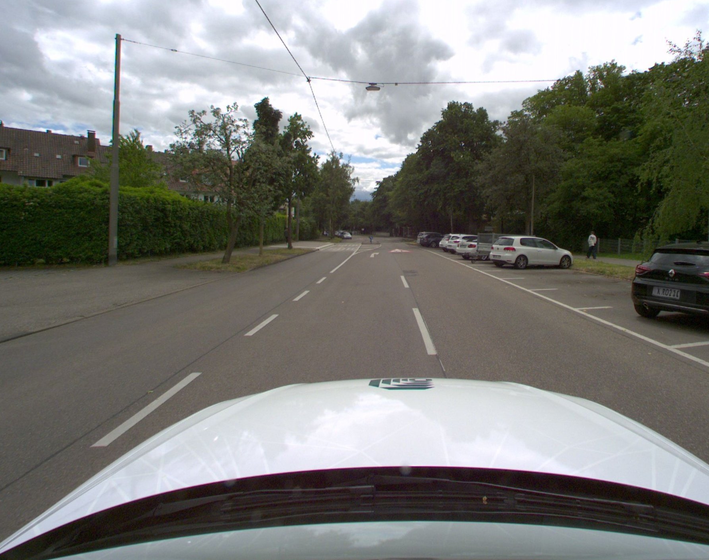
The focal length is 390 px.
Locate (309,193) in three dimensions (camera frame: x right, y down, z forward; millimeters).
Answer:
(-3506, -6478, 29508)

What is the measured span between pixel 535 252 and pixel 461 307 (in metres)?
10.9

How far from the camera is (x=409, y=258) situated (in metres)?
22.9

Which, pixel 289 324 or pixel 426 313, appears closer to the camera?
pixel 289 324

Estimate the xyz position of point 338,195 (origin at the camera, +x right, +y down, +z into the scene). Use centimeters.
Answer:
(-245, -1258, 5780)

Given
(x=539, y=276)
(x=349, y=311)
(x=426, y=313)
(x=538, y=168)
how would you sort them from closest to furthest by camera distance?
(x=426, y=313) < (x=349, y=311) < (x=539, y=276) < (x=538, y=168)

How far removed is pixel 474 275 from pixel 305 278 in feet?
19.9

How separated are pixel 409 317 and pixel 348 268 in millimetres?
9810

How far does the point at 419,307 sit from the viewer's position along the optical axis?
7918mm

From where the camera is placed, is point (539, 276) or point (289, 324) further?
point (539, 276)

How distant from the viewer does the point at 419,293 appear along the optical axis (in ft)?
31.7

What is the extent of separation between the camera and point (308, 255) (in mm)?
26587

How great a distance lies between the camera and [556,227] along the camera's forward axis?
96.6ft

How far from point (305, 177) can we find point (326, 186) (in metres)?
32.1

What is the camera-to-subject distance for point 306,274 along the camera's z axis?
14.6 metres

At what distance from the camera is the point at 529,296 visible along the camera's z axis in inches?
358

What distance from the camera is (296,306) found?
844cm

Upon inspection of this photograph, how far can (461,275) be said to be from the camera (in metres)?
13.8

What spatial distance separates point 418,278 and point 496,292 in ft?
11.3

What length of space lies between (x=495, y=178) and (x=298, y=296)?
19.9 m

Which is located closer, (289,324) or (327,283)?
(289,324)

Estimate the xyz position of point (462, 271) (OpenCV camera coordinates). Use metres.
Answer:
(4.28, -0.32, 15.20)

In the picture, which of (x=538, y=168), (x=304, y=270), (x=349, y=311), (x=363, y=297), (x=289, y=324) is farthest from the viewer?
(x=538, y=168)
